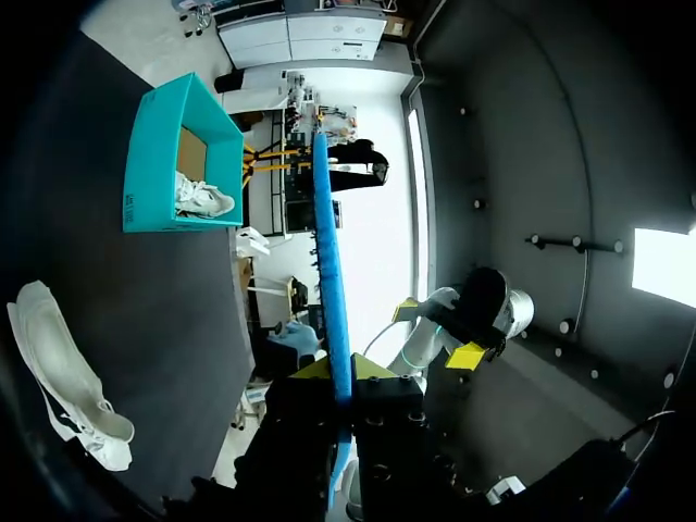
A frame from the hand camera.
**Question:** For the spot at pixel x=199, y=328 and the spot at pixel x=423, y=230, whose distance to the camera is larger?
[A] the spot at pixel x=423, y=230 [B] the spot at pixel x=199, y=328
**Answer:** A

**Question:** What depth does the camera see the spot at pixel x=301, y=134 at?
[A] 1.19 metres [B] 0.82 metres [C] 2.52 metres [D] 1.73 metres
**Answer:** C

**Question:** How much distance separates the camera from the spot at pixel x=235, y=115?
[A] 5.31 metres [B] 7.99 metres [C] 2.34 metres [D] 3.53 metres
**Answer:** C

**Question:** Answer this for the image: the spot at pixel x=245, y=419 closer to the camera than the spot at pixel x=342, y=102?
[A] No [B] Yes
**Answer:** B

